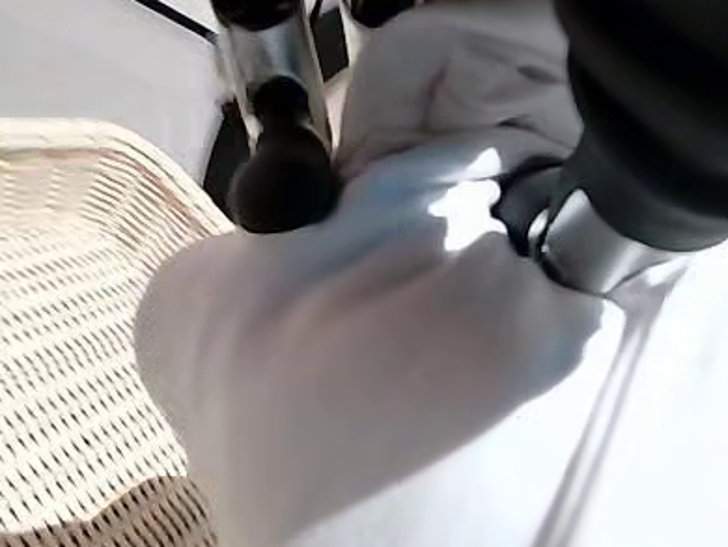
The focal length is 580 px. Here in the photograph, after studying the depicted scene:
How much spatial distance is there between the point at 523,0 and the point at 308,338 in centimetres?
6.8

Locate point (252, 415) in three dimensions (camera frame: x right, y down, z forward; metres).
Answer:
(-0.019, 0.025, 0.103)

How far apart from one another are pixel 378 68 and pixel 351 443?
6.8 cm

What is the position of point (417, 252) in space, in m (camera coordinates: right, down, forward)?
(0.009, -0.004, 0.102)

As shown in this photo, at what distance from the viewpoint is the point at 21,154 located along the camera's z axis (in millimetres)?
335

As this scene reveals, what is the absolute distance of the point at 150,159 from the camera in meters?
0.385

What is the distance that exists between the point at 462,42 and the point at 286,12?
0.036m

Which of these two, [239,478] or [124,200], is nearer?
[239,478]

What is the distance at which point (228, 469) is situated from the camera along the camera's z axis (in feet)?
0.346

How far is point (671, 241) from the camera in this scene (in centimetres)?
7.4

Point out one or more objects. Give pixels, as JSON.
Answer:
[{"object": "white garment", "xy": [549, 437]}]

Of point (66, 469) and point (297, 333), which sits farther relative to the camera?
point (66, 469)

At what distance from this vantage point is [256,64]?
0.122 meters

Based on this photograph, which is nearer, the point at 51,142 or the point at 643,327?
the point at 643,327

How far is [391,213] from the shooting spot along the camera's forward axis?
0.104 m

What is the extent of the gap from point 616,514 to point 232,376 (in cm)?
7.0

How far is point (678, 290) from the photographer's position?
0.104 meters

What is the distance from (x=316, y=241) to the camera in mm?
105
